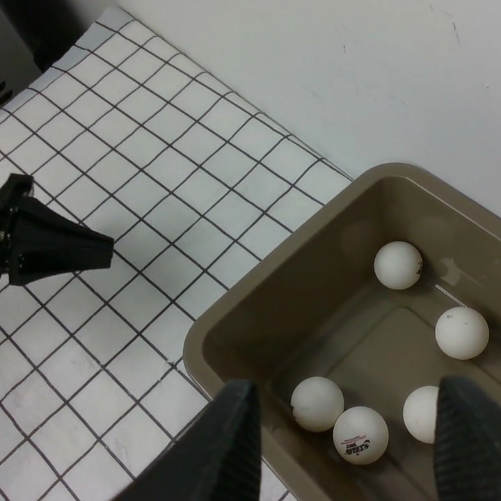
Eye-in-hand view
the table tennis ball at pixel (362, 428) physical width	39 mm
